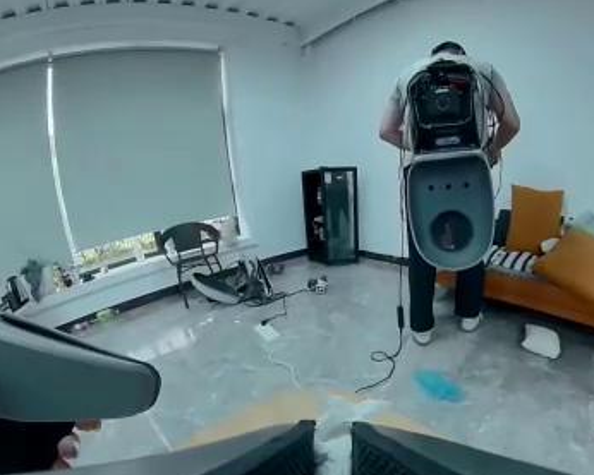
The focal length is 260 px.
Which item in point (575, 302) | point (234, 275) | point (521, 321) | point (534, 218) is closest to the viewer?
point (575, 302)

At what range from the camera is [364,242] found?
2.862 metres

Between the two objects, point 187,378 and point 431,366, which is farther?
point 187,378

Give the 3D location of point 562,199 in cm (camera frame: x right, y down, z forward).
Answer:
(176.6, -37.5, 127.2)

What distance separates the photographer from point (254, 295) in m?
2.077

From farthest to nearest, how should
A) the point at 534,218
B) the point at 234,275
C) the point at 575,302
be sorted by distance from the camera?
the point at 234,275 > the point at 534,218 > the point at 575,302

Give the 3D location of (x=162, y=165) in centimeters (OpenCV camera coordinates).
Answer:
(-136.2, -76.5, 259.1)

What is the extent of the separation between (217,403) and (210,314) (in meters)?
1.003

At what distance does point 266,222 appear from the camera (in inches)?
121.68

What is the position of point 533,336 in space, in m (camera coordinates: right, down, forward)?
(1.237, 0.462, 0.957)

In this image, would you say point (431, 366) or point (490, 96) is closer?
point (490, 96)

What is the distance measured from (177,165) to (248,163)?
0.737 meters

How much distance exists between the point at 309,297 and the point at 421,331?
1.004 m

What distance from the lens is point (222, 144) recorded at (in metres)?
2.919

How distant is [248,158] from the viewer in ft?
9.582

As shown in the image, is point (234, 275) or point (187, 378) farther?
point (234, 275)

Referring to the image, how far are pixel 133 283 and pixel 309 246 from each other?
6.321ft

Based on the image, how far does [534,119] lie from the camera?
55.10 inches

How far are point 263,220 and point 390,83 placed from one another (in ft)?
6.377

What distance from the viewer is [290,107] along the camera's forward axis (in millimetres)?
3090

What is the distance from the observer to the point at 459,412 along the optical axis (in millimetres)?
712

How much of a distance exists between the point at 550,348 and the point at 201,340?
2.044 metres

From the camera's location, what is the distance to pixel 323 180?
267.9cm
